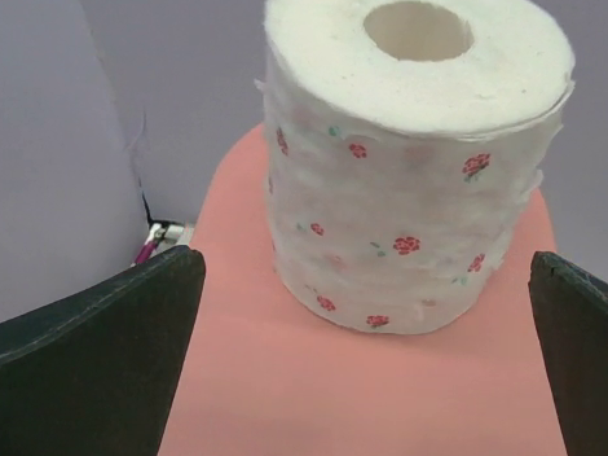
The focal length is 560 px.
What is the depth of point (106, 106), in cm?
58.3
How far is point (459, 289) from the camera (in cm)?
22.5
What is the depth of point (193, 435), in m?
0.202
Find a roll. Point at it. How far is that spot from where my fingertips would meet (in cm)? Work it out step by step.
Where the fingertips would meet: at (362, 261), depth ≈ 14.9 cm
Roll: at (418, 83), depth ≈ 16.4 cm
Ahead = object depth − fingertip depth = 16.4 − 14.9 = 1.5 cm
Right of the fingertips ≈ 1.6 cm
Down from the fingertips ≈ -5.0 cm
Distance = √(ahead² + right² + down²) = √(1.5² + 1.6² + (-5.0)²) = 5.5 cm
